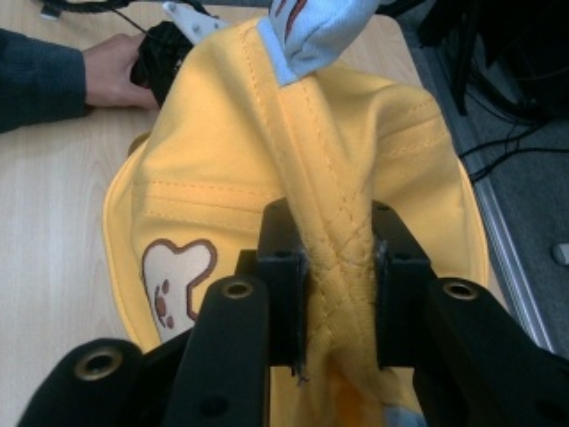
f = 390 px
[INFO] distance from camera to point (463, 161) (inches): 55
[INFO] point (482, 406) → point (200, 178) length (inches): 4
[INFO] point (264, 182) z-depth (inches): 5
